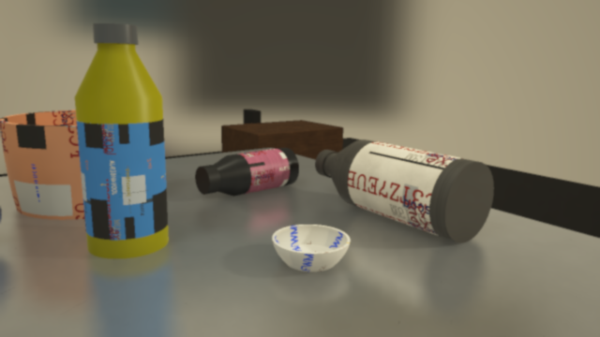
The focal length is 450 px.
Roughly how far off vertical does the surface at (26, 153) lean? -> 1°.
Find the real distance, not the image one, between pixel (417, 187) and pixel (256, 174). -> 0.186 m.
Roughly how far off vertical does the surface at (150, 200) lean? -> 0°.
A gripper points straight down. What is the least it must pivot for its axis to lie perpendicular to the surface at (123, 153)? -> 90°.
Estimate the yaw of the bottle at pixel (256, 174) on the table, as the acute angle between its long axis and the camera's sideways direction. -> 42°.
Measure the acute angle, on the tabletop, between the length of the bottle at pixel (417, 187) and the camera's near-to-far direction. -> 38°.
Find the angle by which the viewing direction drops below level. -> 13°.
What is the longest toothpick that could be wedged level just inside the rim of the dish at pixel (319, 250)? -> 0.054 m.
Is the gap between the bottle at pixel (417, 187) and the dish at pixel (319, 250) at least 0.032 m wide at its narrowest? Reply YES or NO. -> YES.
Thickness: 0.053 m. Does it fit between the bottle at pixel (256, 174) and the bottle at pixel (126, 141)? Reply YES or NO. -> YES.
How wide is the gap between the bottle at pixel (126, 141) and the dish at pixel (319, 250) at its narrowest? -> 0.088 m.
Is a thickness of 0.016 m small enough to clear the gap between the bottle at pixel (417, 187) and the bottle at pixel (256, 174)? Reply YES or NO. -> YES.
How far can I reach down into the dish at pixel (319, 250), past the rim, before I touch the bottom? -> 0.014 m.
